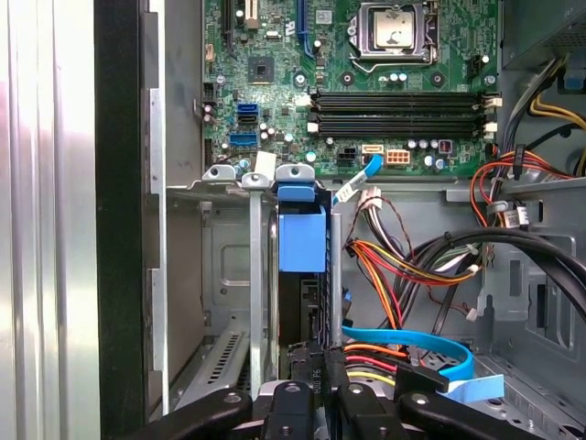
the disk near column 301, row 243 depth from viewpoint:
6.5 inches
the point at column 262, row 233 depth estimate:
6.7 inches
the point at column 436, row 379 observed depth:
4.6 inches
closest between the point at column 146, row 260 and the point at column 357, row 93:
the point at column 146, row 260
